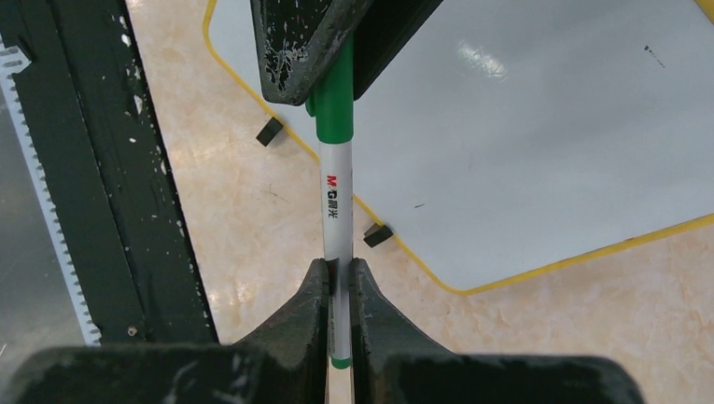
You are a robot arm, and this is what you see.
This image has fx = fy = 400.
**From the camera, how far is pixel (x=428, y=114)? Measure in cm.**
29.5 cm

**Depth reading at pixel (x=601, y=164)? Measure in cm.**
25.2 cm

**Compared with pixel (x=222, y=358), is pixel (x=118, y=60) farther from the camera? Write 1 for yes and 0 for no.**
1

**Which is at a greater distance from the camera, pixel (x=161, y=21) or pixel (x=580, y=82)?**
pixel (x=161, y=21)

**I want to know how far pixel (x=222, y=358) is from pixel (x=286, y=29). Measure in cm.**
8.1 cm

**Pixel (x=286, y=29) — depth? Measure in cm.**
9.4 cm

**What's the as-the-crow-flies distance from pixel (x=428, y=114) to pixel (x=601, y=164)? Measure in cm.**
11.7 cm

